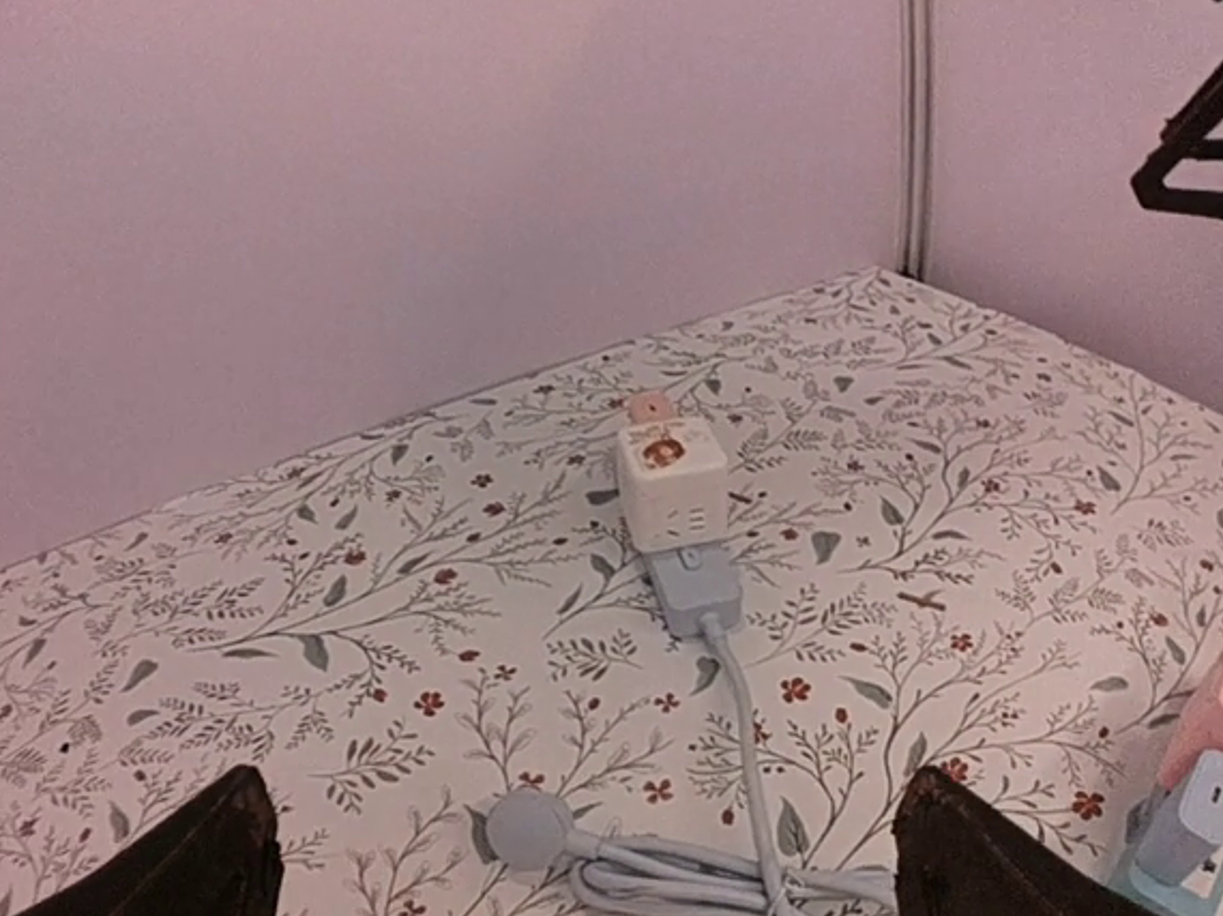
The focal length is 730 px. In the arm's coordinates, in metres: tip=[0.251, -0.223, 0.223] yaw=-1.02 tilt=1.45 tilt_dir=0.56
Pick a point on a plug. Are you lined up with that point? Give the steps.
Plug: pixel (526, 826)
Spot straight below the gripper: below the image
Error right in the image ≈ -0.039 m
Error up in the image ≈ 0.103 m
Image right, in the arm's axes = (cos(yaw), sin(yaw)) = (cos(-1.02), sin(-1.02)) = (0.523, -0.852)
Image up, in the arm's axes = (-sin(yaw), cos(yaw)) = (0.852, 0.523)
Move = error right × image right + error up × image up = -0.039 × (0.523, -0.852) + 0.103 × (0.852, 0.523) = (0.067, 0.087) m
New position = tip + move = (0.251, -0.223) + (0.067, 0.087) = (0.318, -0.136) m
Distance to move = √(0.067² + 0.087²) = 0.110 m
Lined up (within 0.02 m)? 0.110 ≥ 0.02, so no
